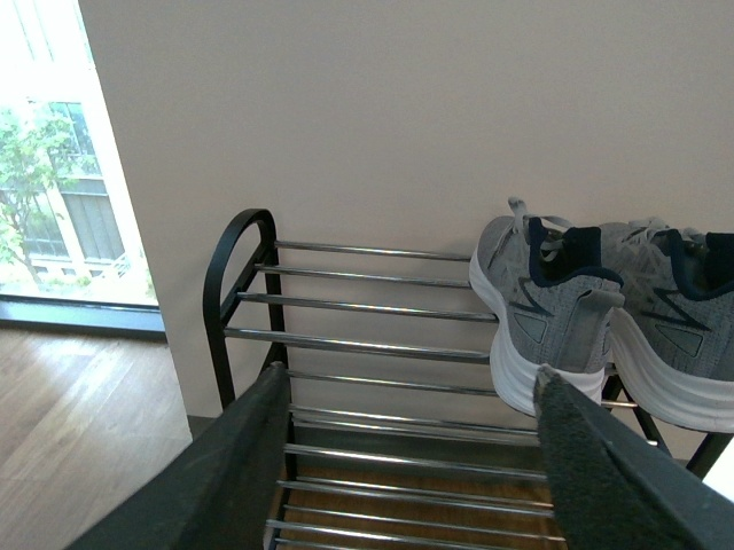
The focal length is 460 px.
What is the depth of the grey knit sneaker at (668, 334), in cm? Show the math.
True span ~ 15.0 cm
Edge pixels: (668, 227), (668, 421)
Apparent span = 421 - 227 = 194 px
Distance from the camera = focal length * true span / apparent span = 460 * 15.0 / 194 = 35.6 cm
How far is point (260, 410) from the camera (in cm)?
8.2
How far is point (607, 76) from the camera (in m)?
0.471
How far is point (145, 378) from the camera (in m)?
1.176
